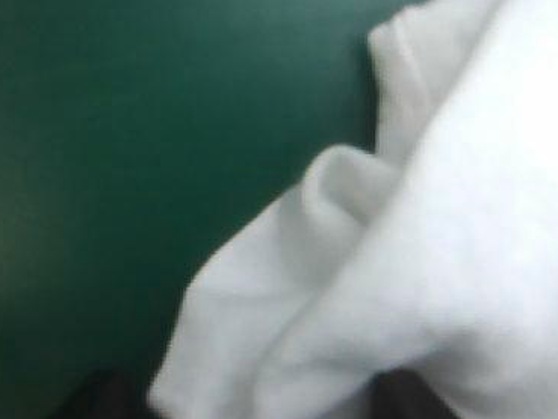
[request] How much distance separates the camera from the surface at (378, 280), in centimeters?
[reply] 10.5 centimeters
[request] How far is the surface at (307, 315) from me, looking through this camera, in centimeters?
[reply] 10.6 centimeters
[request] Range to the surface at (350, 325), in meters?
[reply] 0.105 meters
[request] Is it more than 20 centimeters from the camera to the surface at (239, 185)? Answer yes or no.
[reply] no
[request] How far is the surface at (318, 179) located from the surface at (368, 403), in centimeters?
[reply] 3.5 centimeters
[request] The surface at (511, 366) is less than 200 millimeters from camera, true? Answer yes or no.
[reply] yes
